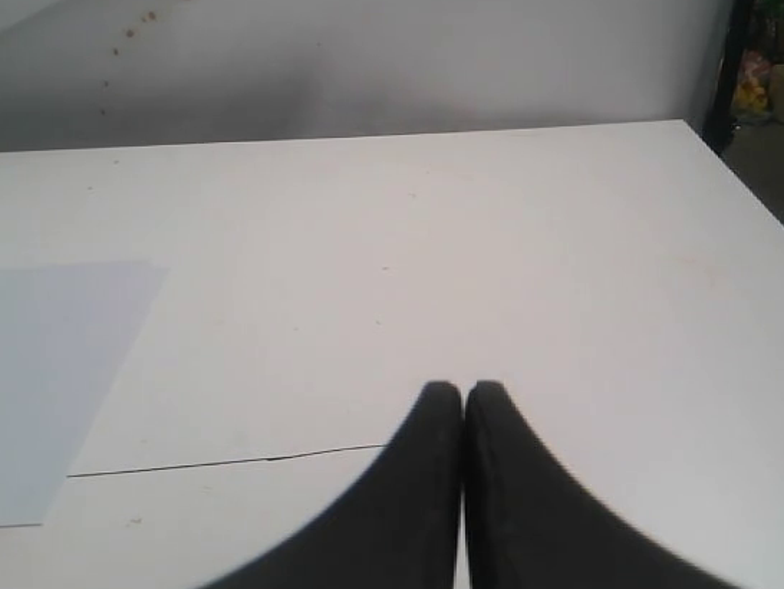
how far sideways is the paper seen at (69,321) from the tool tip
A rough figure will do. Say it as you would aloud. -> nine inches left
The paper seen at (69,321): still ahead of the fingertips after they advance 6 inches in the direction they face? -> yes
